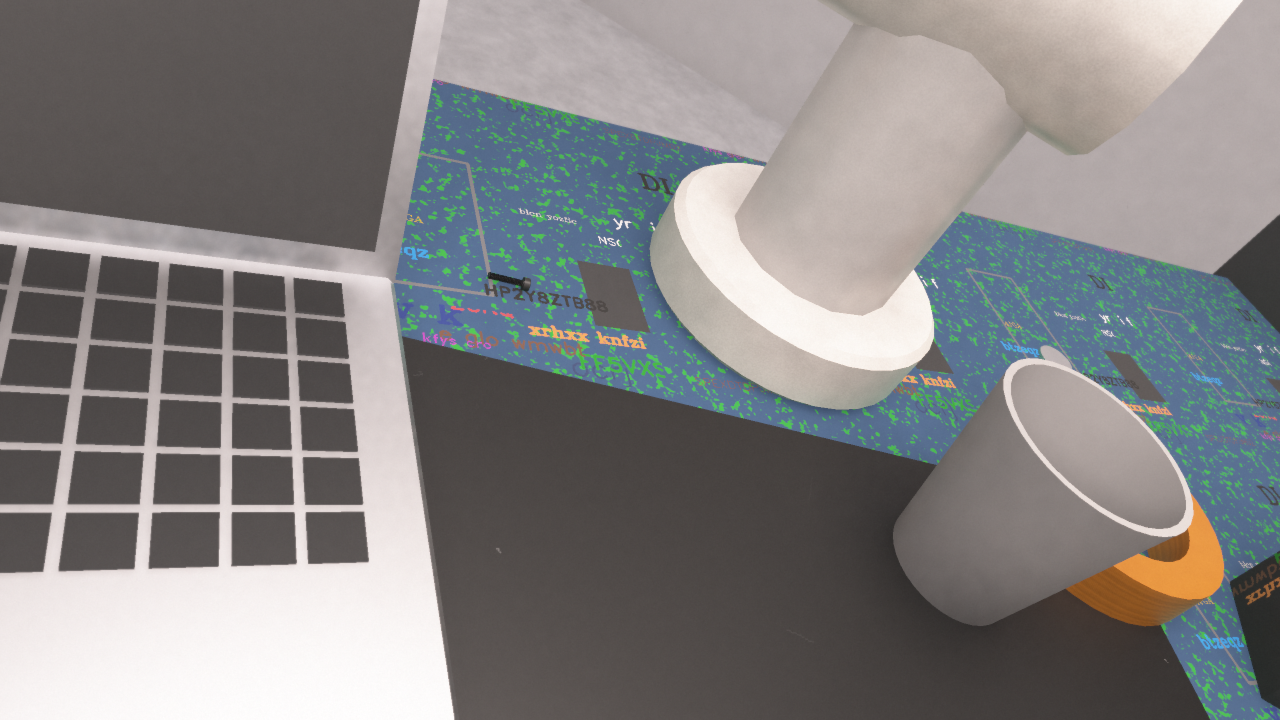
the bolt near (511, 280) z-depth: 0.375 m
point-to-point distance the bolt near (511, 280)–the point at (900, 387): 0.203 m
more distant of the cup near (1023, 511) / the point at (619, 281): the point at (619, 281)
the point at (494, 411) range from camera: 0.326 m
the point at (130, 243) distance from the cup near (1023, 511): 0.308 m
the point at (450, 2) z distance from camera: 2.254 m
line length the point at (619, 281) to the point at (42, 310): 0.223 m
